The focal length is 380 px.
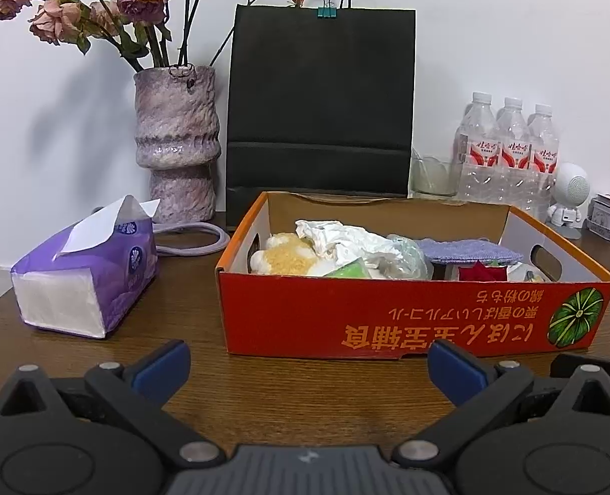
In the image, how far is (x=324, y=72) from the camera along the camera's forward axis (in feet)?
1.544

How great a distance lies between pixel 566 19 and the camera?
1.589 feet

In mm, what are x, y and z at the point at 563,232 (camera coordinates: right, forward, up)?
(476, 571, 29)

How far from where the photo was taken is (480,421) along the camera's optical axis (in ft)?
0.217

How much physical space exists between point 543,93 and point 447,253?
0.470 meters

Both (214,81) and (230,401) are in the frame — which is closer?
(230,401)

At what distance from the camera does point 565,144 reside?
0.579m

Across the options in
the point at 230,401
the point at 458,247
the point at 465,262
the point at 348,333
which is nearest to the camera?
the point at 230,401

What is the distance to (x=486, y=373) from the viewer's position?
0.317 ft

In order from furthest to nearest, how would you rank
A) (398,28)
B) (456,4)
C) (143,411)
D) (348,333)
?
(456,4)
(398,28)
(348,333)
(143,411)

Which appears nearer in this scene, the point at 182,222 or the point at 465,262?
the point at 465,262

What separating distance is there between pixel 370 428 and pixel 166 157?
0.444 meters

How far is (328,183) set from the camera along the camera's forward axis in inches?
20.43

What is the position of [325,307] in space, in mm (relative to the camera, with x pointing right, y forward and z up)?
(14, 252, -40)

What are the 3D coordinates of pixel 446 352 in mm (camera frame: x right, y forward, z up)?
(50, 122, -37)

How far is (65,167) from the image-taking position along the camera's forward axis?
641 millimetres

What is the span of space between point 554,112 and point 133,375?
0.755 meters

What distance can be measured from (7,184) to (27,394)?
2.859ft

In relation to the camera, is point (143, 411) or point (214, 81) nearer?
point (143, 411)

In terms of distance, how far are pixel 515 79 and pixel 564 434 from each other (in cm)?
68.0

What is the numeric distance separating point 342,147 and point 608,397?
47.1cm

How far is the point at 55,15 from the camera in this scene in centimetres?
31.8

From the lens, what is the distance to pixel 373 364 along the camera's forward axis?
27.0 cm
